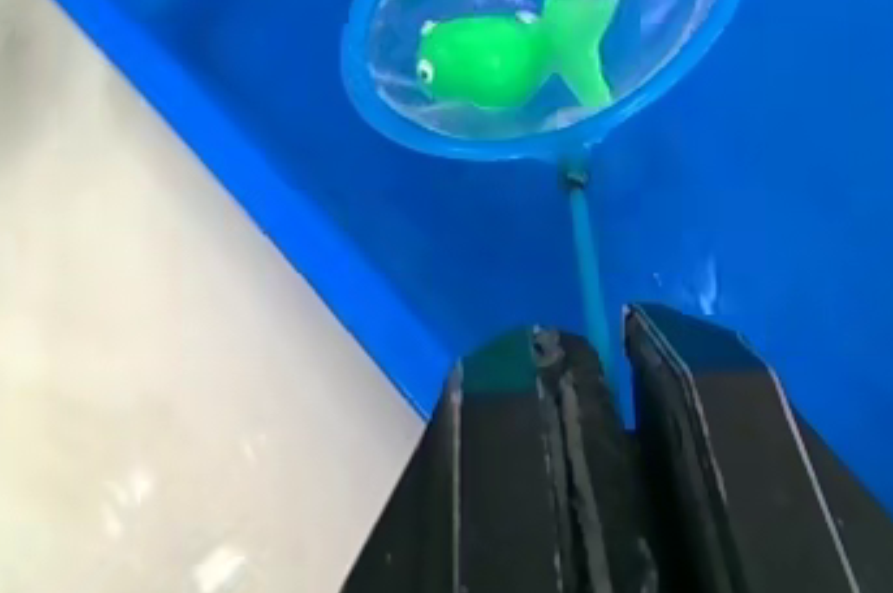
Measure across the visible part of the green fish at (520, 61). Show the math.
True size ≈ 3.7 cm
Opposite edges: (437, 101), (610, 20)
Size in pixels = √((610 - 437)² + (101 - 20)²) = 191 px
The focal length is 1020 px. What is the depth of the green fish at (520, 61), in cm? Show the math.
Distance from the camera = focal length · true size / size in pixels = 1020 · 3.7 / 191 = 19.8 cm
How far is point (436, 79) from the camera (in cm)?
19.6
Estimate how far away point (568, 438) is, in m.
0.072
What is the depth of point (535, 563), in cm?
6.0
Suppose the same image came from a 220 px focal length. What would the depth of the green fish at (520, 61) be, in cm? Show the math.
Distance from the camera = focal length · true size / size in pixels = 220 · 3.7 / 191 = 4.3 cm
